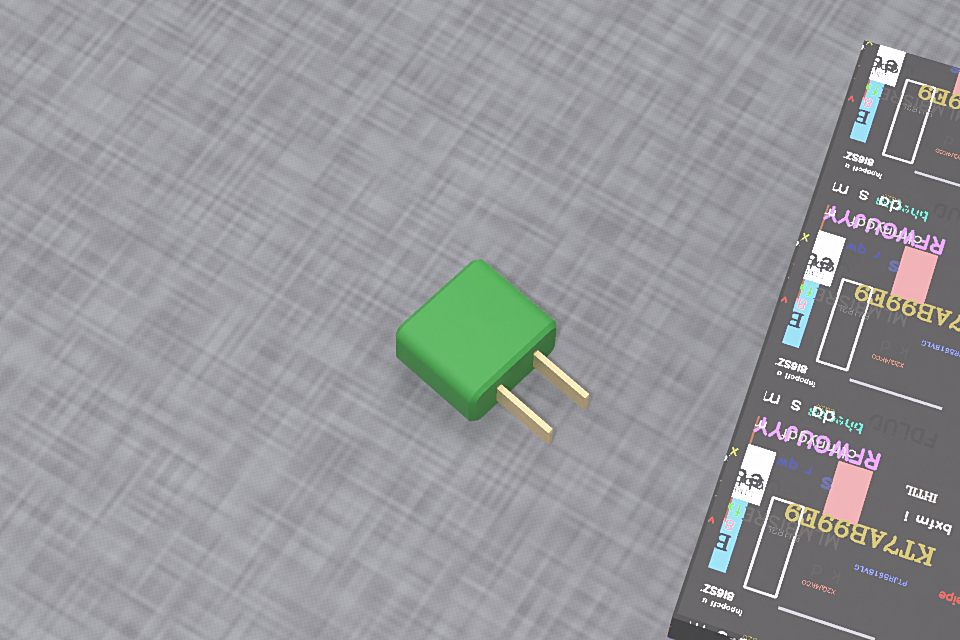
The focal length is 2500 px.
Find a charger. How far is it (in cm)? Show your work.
Position in the image: (483, 346)
Edge pixels: (456, 408), (542, 310)
Apparent size = √((542 − 456)² + (408 − 310)²) = 130 px
Physical size ≈ 3.1 cm
Distance = focal length × physical size / apparent size = 2500 × 3.1 / 130 = 59.6 cm
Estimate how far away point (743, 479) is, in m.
0.528
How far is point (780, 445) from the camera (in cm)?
53.2
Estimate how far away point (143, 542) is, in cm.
58.4
